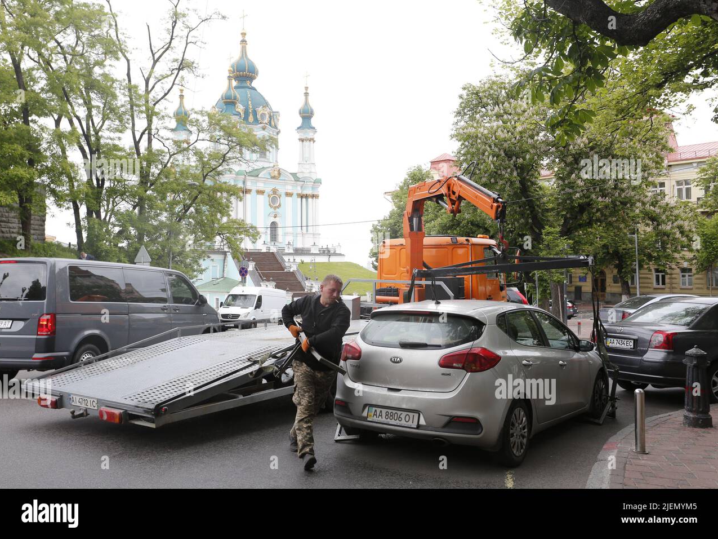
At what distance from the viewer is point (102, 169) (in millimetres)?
24145

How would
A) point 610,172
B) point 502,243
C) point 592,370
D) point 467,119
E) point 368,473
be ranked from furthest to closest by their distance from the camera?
point 467,119 > point 610,172 > point 502,243 > point 592,370 > point 368,473

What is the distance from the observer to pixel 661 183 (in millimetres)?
52676

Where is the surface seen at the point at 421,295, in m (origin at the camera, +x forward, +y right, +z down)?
(13.71, 1.41, 0.59)

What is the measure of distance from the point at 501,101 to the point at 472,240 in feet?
58.0

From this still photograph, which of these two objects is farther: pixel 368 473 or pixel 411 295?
pixel 411 295

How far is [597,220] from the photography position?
2806cm

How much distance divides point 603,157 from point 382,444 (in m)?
24.0

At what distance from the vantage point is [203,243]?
3002cm

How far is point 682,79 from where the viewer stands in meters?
11.8

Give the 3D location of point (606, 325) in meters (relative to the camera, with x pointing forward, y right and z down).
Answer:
(10.05, 4.09, 0.92)

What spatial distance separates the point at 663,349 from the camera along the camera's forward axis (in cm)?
870

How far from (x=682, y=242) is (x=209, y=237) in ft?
90.9

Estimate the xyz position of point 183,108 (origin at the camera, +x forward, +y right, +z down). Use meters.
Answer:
(63.51, -18.30, -16.80)

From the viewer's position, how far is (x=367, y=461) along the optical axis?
19.3 feet

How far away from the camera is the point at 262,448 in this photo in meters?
6.28

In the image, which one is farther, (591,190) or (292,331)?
(591,190)

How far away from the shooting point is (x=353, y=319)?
11172mm

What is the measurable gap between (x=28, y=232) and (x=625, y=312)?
20687mm

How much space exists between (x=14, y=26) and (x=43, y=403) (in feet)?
64.1

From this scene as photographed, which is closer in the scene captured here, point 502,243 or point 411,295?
point 411,295

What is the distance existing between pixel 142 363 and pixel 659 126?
17954mm

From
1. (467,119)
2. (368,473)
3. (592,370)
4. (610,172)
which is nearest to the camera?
(368,473)
